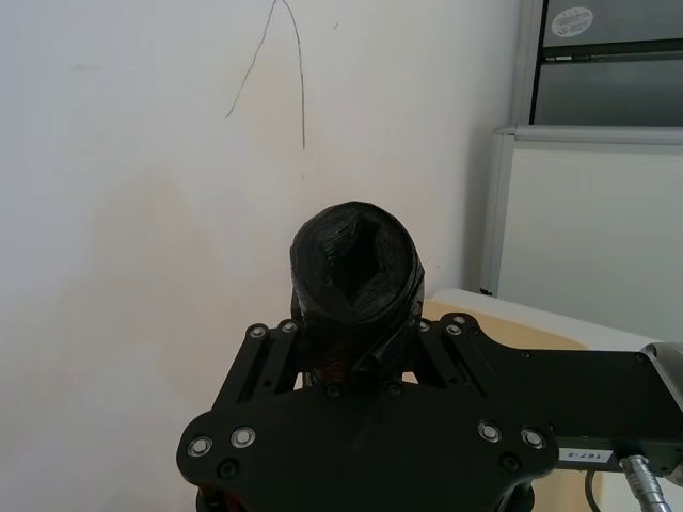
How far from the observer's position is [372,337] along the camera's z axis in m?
0.134

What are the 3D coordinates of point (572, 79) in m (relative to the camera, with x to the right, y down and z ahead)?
(0.470, -0.361, 0.841)

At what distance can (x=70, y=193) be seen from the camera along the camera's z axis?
0.211m

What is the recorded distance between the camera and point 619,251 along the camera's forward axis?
2.070 ft

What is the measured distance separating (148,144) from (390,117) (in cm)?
28.0

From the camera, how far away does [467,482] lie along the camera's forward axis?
0.320 feet

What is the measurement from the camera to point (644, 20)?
2.510 feet

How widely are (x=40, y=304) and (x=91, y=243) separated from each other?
3.9cm

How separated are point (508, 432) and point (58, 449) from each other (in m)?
0.234

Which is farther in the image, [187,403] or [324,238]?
[187,403]

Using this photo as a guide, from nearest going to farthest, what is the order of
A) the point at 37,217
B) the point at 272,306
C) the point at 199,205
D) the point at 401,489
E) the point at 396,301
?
the point at 401,489 → the point at 396,301 → the point at 37,217 → the point at 199,205 → the point at 272,306

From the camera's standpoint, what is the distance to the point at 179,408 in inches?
11.71

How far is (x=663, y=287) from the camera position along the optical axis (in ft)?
2.048

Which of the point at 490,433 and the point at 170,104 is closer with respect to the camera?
the point at 490,433

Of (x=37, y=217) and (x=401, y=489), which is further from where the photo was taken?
(x=37, y=217)

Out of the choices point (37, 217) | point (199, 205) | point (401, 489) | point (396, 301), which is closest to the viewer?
point (401, 489)

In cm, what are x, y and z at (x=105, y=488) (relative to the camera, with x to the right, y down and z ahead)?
(-14.3, 14.0, 25.3)

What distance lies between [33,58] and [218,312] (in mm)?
191

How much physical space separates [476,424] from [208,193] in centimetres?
23.2

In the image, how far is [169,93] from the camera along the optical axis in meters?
0.238

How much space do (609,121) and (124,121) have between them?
92.6cm

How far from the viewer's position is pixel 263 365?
148 millimetres

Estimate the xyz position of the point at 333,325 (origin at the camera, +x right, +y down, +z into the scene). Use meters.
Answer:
(-0.002, 0.021, 0.132)
